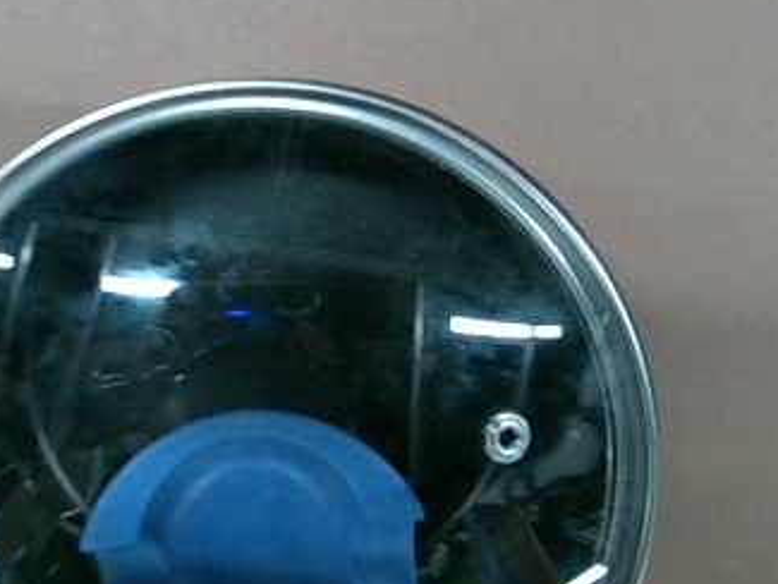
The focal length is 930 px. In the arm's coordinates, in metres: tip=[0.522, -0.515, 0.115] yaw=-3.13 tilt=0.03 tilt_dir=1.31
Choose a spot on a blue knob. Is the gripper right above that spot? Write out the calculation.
Blue knob: at (252, 575)
Spot straight below the gripper: (200, 519)
Error right in the picture ≈ 0.009 m
Error up in the picture ≈ -0.002 m
Picture right, in the arm's axes = (cos(yaw), sin(yaw)) = (cos(-3.13), sin(-3.13)) = (-1.000, -0.012)
Picture up, in the arm's axes = (-sin(yaw), cos(yaw)) = (0.012, -1.000)
Move = error right · picture right + error up · picture up = 0.009 · (-1.000, -0.012) + (-0.002) · (0.012, -1.000) = (-0.009, 0.002) m
Goal = tip + move = (0.522, -0.515) + (-0.009, 0.002) = (0.513, -0.513) m
Distance to move = √((-0.009)² + 0.002²) = 0.009 m
Lined up (within 0.02 m)? 0.009 < 0.02, so yes
